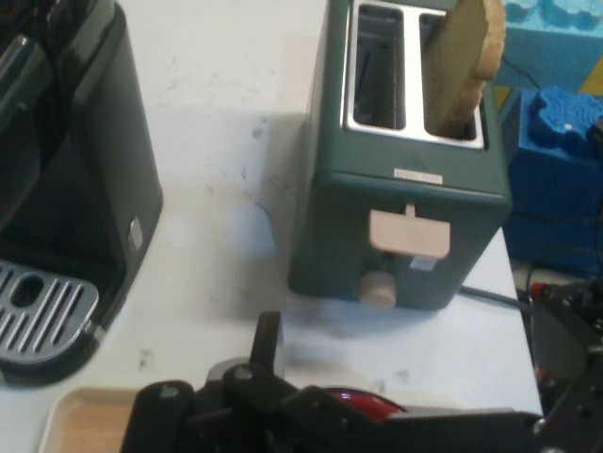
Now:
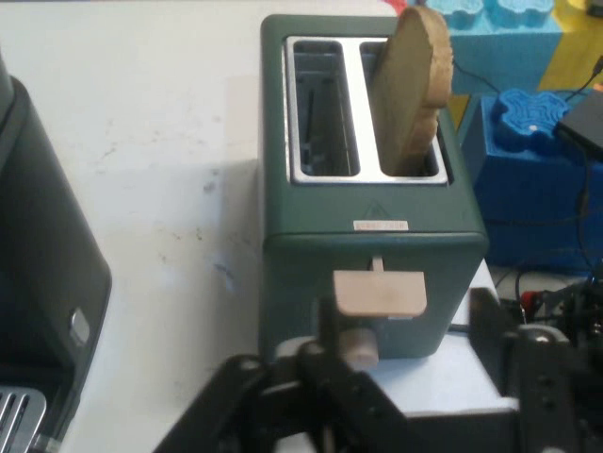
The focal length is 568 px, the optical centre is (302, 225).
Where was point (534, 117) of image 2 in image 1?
[571, 117]
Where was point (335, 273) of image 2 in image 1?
[372, 212]
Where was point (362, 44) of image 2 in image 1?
[422, 15]
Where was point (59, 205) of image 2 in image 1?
[135, 122]
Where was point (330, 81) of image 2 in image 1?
[385, 47]
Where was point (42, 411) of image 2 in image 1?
[94, 302]
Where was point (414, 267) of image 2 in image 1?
[442, 218]
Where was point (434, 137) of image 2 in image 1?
[477, 107]
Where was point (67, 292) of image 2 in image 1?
[130, 200]
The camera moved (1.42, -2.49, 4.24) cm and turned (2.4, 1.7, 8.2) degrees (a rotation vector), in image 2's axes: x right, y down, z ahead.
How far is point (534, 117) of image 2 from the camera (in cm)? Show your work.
Match in image 1: (571, 117)
Lens distortion: small
Without the rotation = (571, 117) rotated by (-2.4, -1.7, -8.2) degrees = (533, 107)
Disparity in y = 107 - 117 = -10 px
Pixels from centre = 107 - 225 = -118 px
Depth = (focal length * move down - pixels from centre * move ahead) / disparity = (568 * (-2.49) - (-118) * 4.24) / (-10) = (-1414.32 - (-500.32)) / (-10) = -914 / (-10) = 91.4 cm
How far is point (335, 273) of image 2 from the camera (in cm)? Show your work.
Match in image 1: (372, 212)
Lens distortion: small
Without the rotation = (372, 212) rotated by (-2.4, -1.7, -8.2) degrees = (354, 227)
Disparity in y = 227 - 273 = -46 px
Pixels from centre = 227 - 225 = 2 px
Depth = (focal length * move down - pixels from centre * move ahead) / disparity = (568 * (-2.49) - 2 * 4.24) / (-46) = (-1414.32 - 8.48) / (-46) = -1422.8 / (-46) = 30.9 cm
